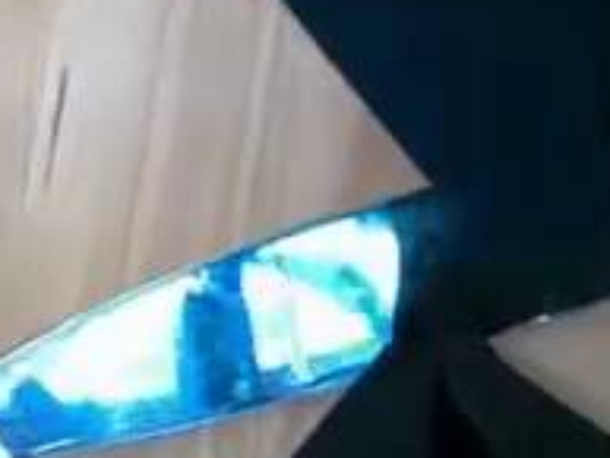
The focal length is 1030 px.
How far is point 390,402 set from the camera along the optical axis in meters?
0.089

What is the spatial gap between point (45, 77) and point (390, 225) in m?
0.074

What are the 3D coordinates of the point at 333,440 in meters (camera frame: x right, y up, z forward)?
(0.002, -0.017, 0.081)

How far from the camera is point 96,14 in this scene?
164 millimetres

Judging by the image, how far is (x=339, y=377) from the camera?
121 millimetres

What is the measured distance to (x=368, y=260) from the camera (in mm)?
120

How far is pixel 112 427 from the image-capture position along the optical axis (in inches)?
5.34

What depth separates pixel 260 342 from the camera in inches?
4.94

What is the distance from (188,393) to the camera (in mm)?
130

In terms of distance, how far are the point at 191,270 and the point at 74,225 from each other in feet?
0.100

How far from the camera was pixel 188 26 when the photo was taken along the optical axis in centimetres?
15.3

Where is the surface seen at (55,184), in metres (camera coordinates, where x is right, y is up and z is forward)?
(-0.039, 0.007, 0.160)

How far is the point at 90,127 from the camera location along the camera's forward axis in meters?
0.159

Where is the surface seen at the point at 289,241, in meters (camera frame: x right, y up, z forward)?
(-0.002, -0.002, 0.126)
